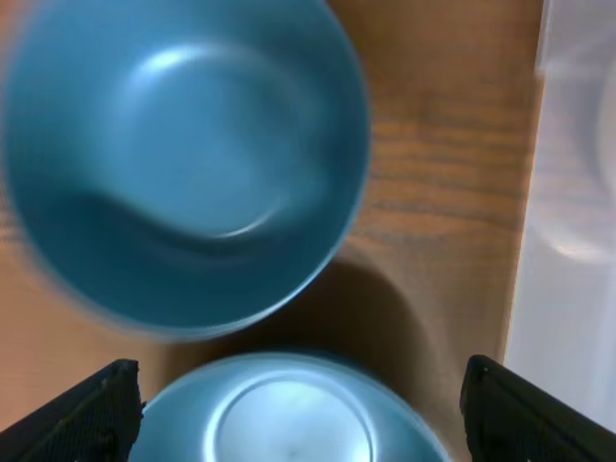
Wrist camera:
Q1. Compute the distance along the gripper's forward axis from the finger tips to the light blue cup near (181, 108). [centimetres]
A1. 17.3

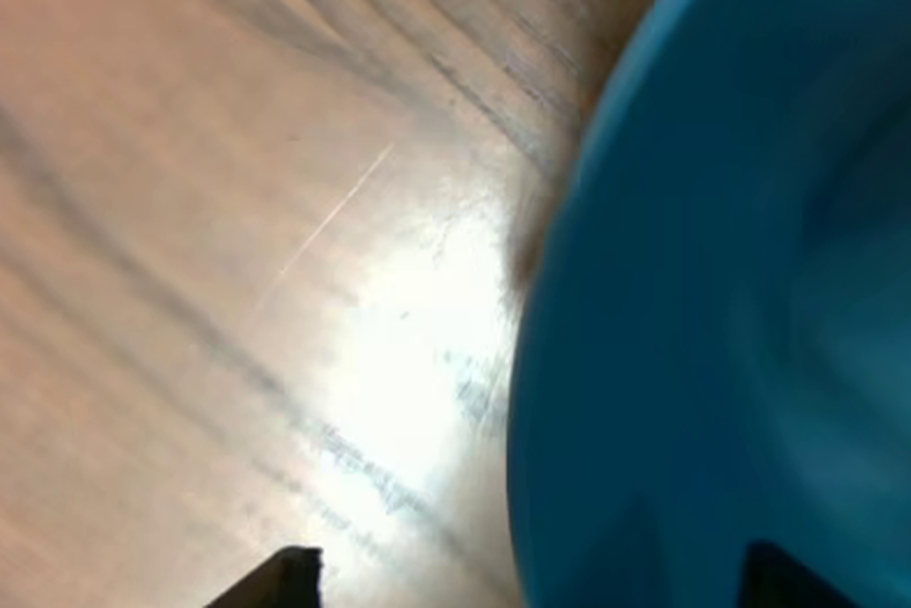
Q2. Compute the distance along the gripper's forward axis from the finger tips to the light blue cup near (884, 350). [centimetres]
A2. 4.2

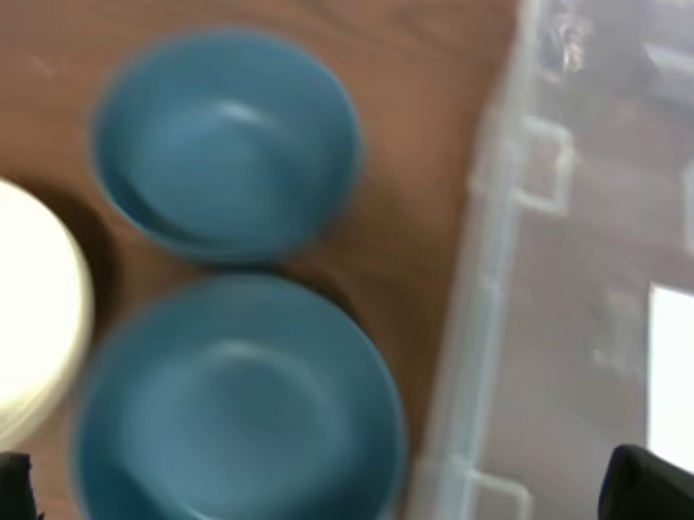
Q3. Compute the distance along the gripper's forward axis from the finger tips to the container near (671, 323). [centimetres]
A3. 28.8

